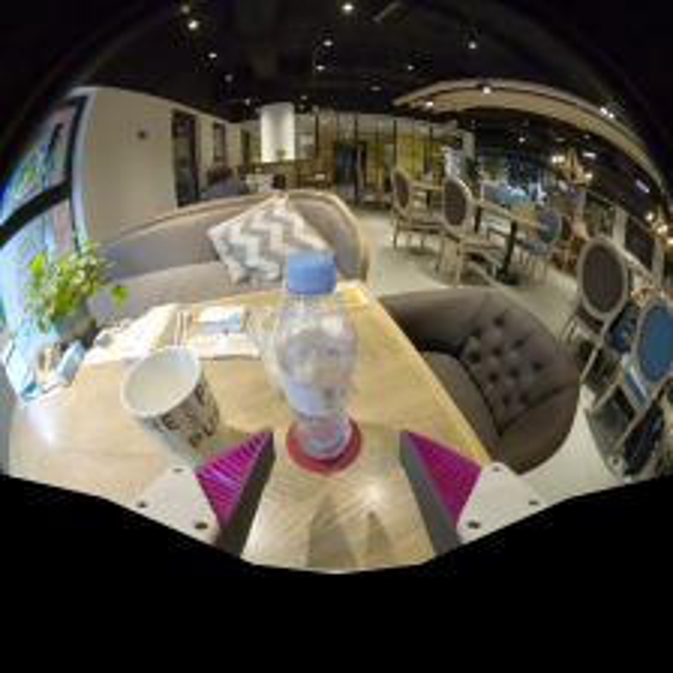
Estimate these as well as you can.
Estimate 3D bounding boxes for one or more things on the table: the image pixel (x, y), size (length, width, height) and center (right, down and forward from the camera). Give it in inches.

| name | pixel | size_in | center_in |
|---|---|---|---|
| white paper cup | [169, 395] | [3.8, 3.5, 5.1] | [-6.4, 3.5, 9.2] |

